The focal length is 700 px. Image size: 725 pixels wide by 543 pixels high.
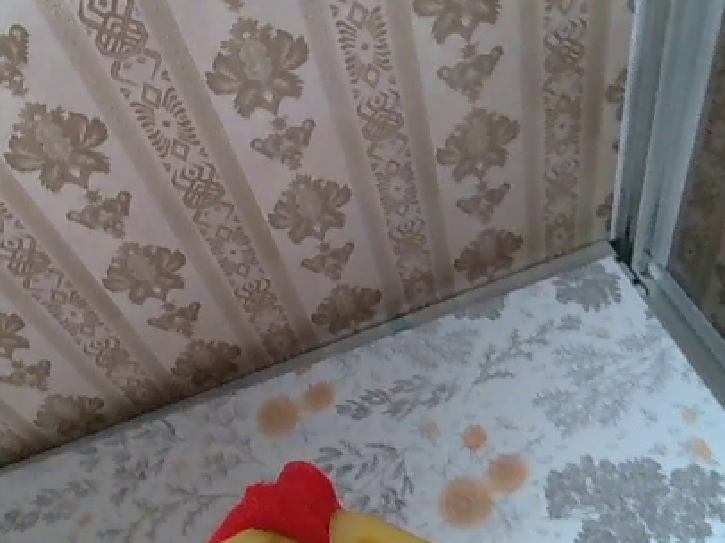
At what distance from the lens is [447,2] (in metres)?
0.459

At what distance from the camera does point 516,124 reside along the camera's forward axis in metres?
0.556

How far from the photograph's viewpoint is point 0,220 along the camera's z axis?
46.7cm

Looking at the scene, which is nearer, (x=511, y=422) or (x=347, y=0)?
(x=347, y=0)

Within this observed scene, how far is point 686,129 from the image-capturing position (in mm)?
560

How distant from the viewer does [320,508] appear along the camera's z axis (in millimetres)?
88

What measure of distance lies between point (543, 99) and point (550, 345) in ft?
0.690

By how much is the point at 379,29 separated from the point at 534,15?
0.113 meters

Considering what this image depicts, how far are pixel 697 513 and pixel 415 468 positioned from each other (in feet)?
0.676

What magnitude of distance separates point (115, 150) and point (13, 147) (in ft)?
0.209

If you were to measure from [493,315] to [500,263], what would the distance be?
58 millimetres

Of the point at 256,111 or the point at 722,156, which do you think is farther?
the point at 722,156

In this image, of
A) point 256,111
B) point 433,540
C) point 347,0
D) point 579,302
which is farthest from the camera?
point 579,302

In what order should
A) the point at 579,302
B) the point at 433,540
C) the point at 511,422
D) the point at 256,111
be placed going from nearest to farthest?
the point at 256,111 → the point at 433,540 → the point at 511,422 → the point at 579,302

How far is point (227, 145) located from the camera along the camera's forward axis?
484 mm

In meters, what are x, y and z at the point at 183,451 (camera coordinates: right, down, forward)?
(-0.163, 0.163, 0.621)

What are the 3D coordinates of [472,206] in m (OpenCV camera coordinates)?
(0.093, -0.056, 0.609)

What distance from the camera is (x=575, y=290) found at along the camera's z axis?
64.7cm

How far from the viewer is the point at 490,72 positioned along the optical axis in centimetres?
51.1

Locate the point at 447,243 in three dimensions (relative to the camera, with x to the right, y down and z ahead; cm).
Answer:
(7.5, -2.5, 63.4)

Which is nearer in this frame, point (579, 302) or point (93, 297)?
point (93, 297)

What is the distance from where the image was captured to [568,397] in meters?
0.586

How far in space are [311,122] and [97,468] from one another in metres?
0.380
